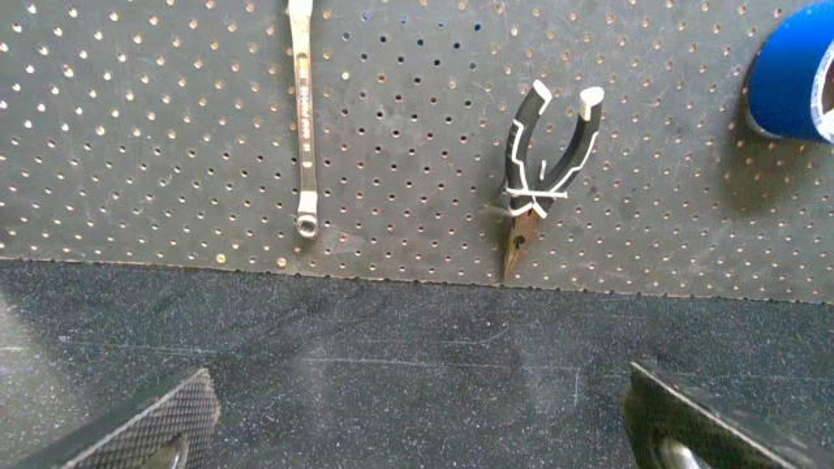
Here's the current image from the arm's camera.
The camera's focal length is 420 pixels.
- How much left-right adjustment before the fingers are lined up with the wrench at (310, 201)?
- Maybe 0.092 m left.
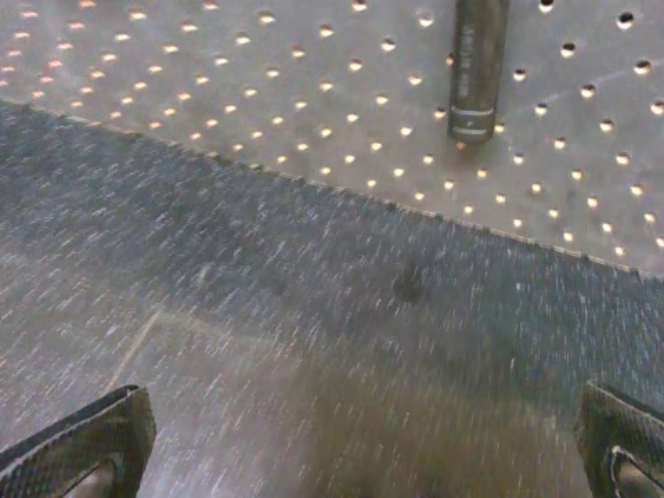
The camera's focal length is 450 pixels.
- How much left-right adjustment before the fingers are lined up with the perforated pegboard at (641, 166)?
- Maybe 0.113 m right.
